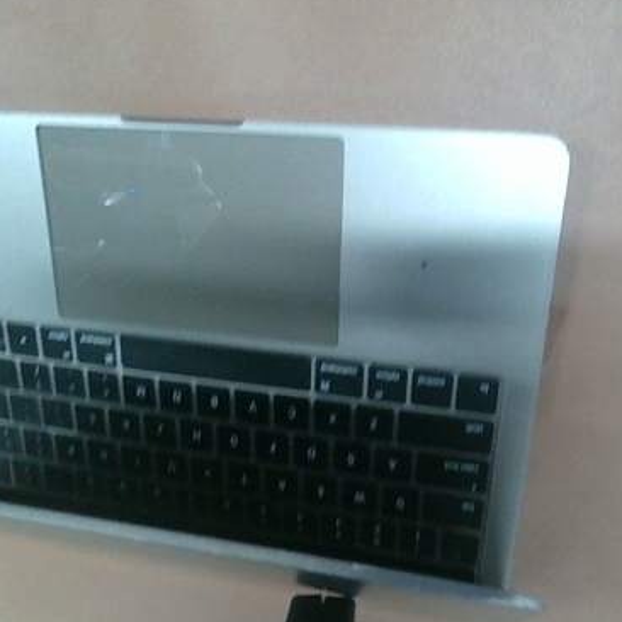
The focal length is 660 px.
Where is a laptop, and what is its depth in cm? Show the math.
Pixel: (250, 340)
Edges: (203, 550), (222, 122)
Span in the image = √((222 − 203)² + (550 − 122)²) = 428 px
Actual span ≈ 19.8 cm
Distance from the camera = focal length × actual span ÷ span in the image = 660 × 19.8 ÷ 428 = 30.5 cm
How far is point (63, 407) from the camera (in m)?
0.319
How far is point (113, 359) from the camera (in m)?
0.303
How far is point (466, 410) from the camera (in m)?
0.273
